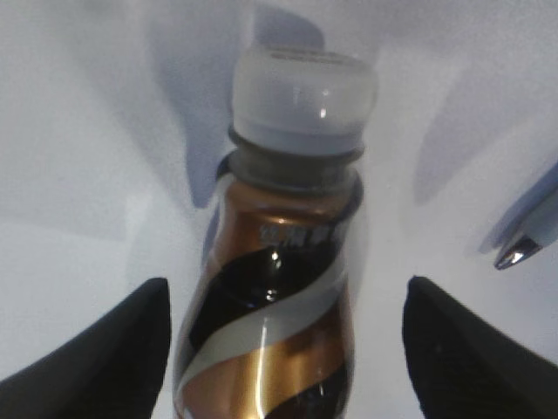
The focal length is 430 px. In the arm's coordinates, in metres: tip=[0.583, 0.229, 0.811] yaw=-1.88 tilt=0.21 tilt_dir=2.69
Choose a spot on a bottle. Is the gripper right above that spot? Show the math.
Bottle: at (266, 345)
Going straight down, the gripper lands at: (288, 308)
Offset right in the image ≈ -0.005 m
Offset up in the image ≈ 0.004 m
Image right, in the arm's axes = (cos(yaw), sin(yaw)) = (cos(-1.88), sin(-1.88)) = (-0.304, -0.953)
Image up, in the arm's axes = (-sin(yaw), cos(yaw)) = (0.953, -0.304)
Move = offset right × image right + offset up × image up = -0.005 × (-0.304, -0.953) + 0.004 × (0.953, -0.304) = (0.005, 0.004) m
Goal = tip + move = (0.583, 0.229) + (0.005, 0.004) = (0.588, 0.233) m
Length of the move = √(0.005² + 0.004²) = 0.006 m
Lined up (within 0.02 m)? 0.006 < 0.02, so yes
